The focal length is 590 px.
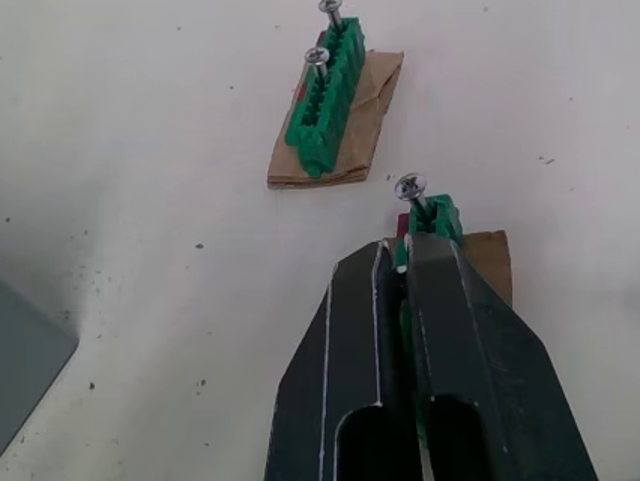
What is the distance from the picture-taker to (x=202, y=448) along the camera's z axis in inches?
4.51

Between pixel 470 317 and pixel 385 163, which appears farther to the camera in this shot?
pixel 385 163

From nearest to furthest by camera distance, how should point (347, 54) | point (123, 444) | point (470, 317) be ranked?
point (470, 317) < point (123, 444) < point (347, 54)

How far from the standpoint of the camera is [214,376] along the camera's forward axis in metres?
0.12

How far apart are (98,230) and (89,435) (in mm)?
50

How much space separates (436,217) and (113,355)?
74 millimetres

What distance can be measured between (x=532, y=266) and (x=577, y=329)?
0.02m

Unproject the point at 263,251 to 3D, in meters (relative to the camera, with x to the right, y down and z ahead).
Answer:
(-0.012, 0.003, 0.135)

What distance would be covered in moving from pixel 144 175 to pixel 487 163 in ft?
0.28

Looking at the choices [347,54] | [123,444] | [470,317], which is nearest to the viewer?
[470,317]

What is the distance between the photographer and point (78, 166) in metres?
0.16

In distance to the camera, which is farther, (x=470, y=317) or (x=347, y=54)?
(x=347, y=54)

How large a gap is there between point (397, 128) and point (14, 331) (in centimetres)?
9.7

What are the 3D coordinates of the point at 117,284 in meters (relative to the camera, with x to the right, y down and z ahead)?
(-0.046, 0.010, 0.138)

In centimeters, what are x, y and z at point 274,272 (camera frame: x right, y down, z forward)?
(-1.0, 0.7, 13.2)

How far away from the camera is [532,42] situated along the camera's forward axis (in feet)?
0.51

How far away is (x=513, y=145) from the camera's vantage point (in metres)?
0.14

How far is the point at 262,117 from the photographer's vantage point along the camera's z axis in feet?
0.51

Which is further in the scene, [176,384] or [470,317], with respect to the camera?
[176,384]

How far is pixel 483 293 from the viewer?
0.252ft

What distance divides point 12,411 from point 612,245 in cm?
13.2

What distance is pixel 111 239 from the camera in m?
0.14

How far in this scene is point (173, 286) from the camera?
5.30 inches
